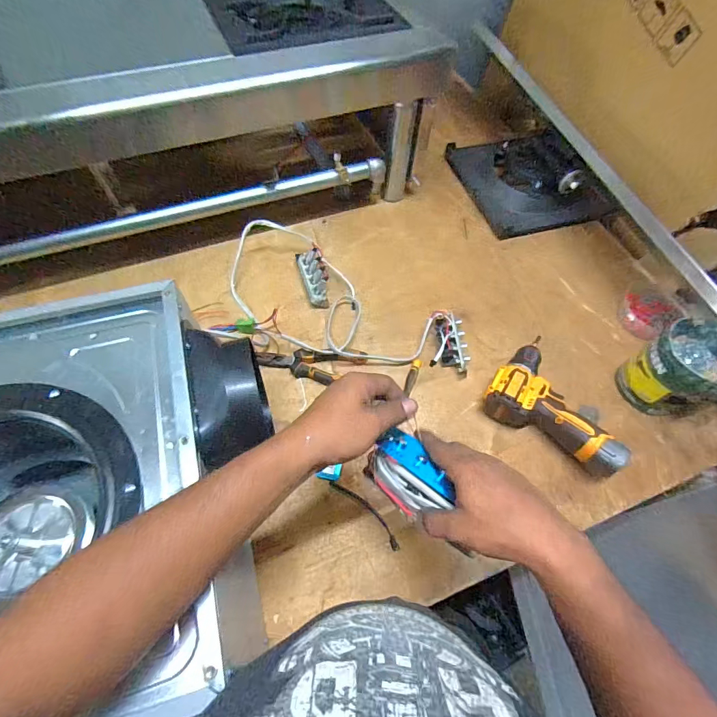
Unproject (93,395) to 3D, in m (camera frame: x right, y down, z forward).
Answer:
(-0.278, 0.038, 0.417)

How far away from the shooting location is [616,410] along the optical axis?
0.654 meters

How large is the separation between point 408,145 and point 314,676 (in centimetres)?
82.6

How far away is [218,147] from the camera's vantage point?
0.815m

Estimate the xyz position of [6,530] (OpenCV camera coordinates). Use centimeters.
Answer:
(-36.8, 18.0, 41.3)

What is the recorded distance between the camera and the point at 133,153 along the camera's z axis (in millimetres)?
697

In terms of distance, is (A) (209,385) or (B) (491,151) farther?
(B) (491,151)

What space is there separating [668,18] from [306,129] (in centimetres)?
67.8

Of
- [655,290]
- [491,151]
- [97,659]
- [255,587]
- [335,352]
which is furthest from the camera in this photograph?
[491,151]

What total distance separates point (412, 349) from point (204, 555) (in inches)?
18.56

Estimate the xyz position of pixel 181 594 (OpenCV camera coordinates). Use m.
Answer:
(-0.126, 0.167, 0.280)

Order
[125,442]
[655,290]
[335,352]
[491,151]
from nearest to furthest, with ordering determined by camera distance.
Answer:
1. [125,442]
2. [335,352]
3. [655,290]
4. [491,151]

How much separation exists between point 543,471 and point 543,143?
0.703m

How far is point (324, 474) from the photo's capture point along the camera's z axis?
0.573 m

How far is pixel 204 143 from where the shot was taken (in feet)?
2.607

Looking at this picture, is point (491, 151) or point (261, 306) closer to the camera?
point (261, 306)

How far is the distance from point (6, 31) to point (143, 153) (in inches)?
8.47

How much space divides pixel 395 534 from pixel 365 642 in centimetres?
26.2

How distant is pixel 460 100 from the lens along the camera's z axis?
1062mm

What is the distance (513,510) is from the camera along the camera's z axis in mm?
316

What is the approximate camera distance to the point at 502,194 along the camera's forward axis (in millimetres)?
871

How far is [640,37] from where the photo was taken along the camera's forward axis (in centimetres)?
72.4

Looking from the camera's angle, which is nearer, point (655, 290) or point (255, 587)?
point (255, 587)
